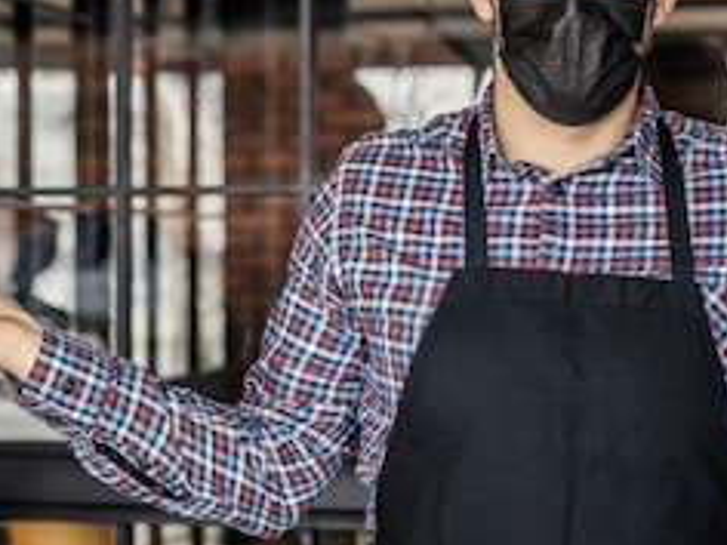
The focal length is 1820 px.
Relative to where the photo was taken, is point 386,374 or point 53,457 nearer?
point 386,374

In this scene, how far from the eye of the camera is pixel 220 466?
193 centimetres

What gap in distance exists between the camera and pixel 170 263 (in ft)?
15.3

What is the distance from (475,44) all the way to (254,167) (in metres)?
1.39

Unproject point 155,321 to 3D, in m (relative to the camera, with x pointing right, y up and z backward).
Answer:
(-0.47, -0.11, -4.22)

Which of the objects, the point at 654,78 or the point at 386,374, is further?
the point at 654,78

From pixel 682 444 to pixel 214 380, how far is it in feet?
5.51

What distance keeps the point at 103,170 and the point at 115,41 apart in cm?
168

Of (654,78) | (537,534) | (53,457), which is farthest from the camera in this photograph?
(654,78)

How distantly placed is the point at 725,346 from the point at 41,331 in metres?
0.70

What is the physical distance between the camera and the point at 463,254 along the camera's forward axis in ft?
6.14

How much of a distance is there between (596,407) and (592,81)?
33 cm

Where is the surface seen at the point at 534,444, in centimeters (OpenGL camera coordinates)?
(17, -17, -179)

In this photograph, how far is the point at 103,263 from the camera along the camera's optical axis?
155 inches

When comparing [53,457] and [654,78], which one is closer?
[53,457]

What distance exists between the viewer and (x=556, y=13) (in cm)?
183

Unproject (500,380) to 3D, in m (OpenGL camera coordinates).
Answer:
(0.14, -0.11, -1.80)

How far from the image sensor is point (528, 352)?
180 centimetres

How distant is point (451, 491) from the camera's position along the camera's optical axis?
1813 mm

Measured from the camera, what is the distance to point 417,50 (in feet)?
23.4

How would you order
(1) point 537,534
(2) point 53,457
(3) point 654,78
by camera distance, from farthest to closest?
1. (3) point 654,78
2. (2) point 53,457
3. (1) point 537,534

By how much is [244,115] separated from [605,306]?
4.76m

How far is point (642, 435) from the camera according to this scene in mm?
1779
